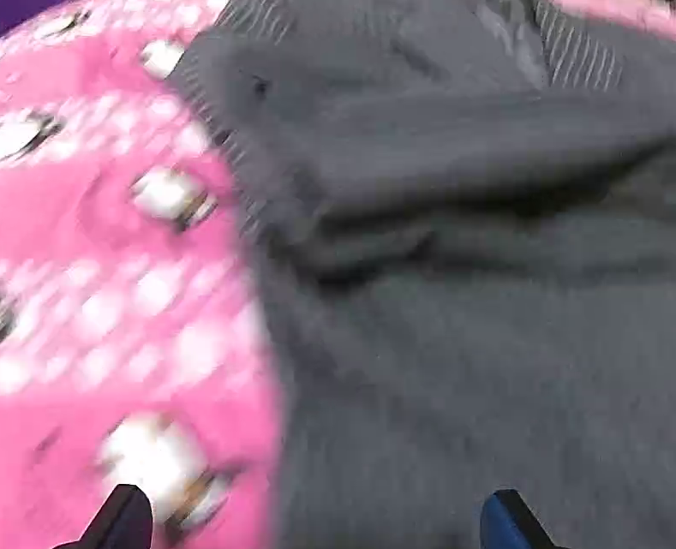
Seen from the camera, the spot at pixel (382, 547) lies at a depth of 130 millimetres.
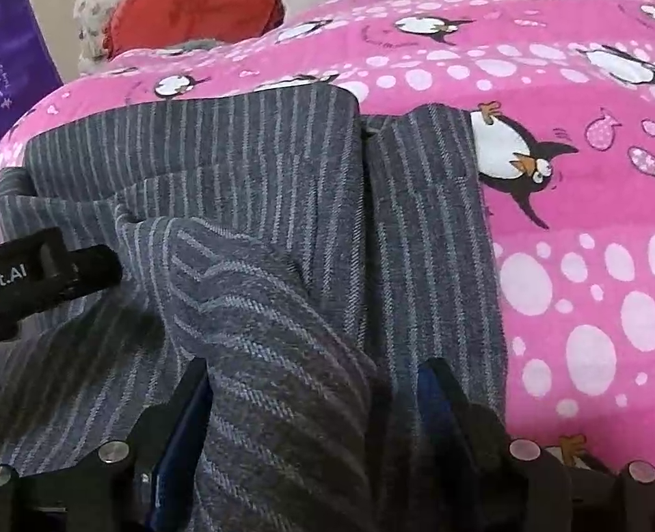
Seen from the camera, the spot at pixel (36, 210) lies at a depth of 164 millimetres.
